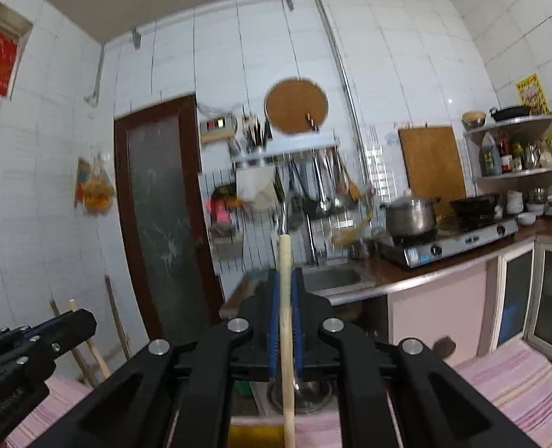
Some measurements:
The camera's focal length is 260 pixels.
straight-line distance pixel column 287, row 279 to pixel column 466, row 148 (metres):
1.82
straight-line distance pixel column 271, row 143 to pixel column 92, row 142 (metres):
1.34
straight-line distance pixel column 257, row 108 to pixel column 231, row 174 (metres):
0.42
